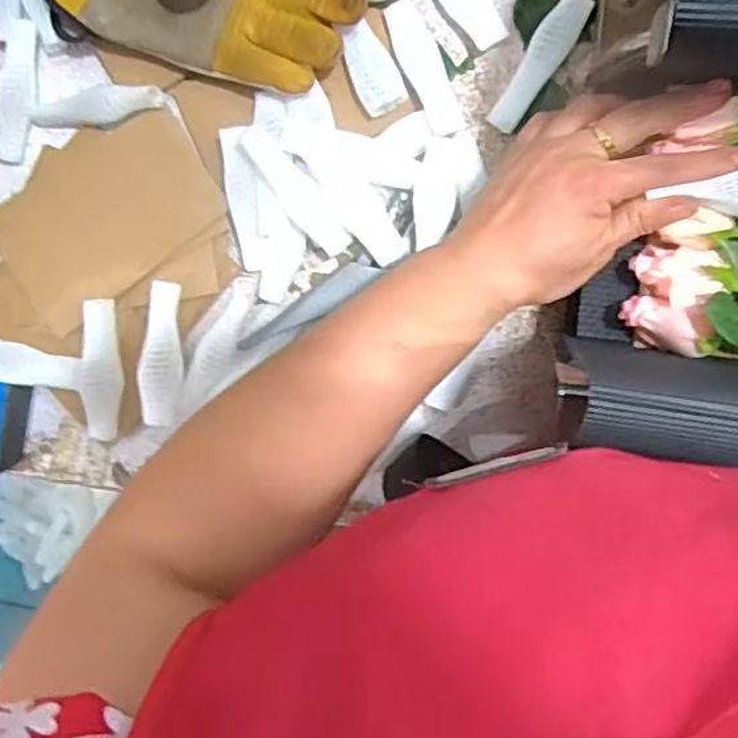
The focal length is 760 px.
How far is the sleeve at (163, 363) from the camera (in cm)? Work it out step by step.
Edge pixels: (160, 280), (160, 427)
Real span ≈ 9.4 cm
Apparent span = 427 − 280 = 147 px
Depth = focal length × real span ÷ apparent span = 760 × 9.4 ÷ 147 = 48.6 cm
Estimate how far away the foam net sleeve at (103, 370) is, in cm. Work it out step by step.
Edge pixels: (101, 299), (101, 441)
Real span ≈ 9.2 cm
Apparent span = 441 − 299 = 142 px
Depth = focal length × real span ÷ apparent span = 760 × 9.2 ÷ 142 = 49.2 cm
